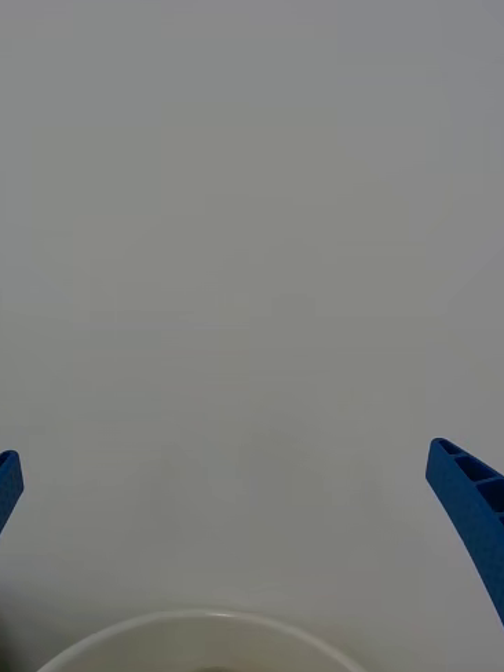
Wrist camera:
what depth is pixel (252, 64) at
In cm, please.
roughly 33.3 cm
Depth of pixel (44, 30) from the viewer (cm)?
roughly 34.0 cm
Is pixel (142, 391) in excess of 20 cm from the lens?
yes
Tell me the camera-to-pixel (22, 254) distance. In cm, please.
roughly 33.9 cm
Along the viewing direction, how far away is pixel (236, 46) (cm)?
roughly 33.3 cm
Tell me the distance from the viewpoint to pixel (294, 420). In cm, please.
roughly 32.7 cm
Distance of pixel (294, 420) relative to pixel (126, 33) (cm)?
roughly 27.3 cm
